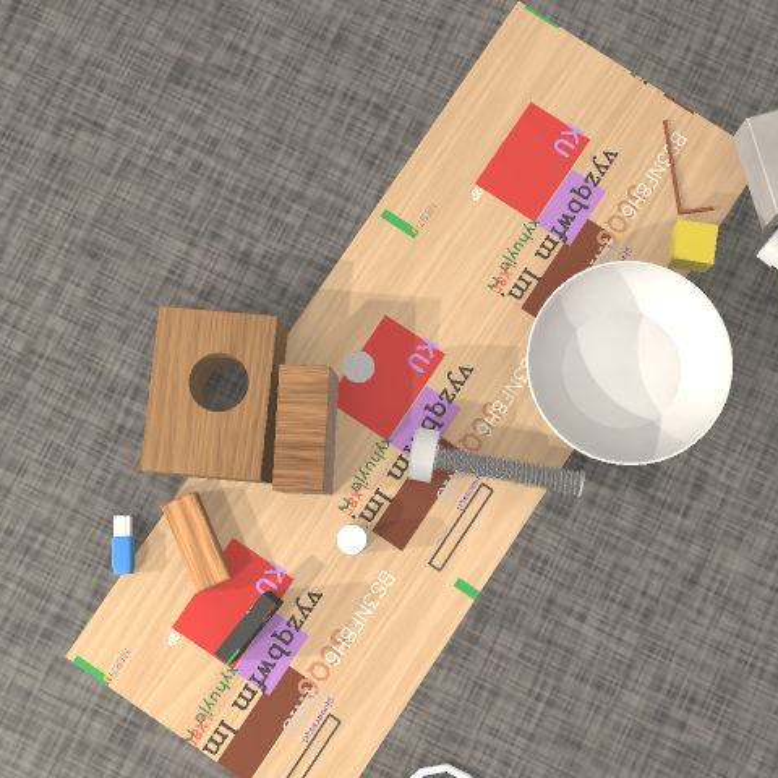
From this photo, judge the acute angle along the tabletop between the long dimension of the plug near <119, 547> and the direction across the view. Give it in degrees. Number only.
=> 87
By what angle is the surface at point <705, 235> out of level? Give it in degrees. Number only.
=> 0
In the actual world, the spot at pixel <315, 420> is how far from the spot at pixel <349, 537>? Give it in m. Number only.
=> 0.09
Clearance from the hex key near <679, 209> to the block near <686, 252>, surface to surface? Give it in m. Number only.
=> 0.01
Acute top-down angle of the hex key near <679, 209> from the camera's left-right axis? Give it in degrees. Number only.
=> 83
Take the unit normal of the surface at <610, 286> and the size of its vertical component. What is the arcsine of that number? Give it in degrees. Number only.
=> 45
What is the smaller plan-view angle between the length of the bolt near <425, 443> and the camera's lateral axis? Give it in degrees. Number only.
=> 11
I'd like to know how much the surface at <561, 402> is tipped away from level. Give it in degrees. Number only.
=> 36
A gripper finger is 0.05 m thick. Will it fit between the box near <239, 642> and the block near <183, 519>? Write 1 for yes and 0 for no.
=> 0
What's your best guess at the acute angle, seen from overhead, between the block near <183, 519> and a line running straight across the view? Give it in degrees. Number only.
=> 67
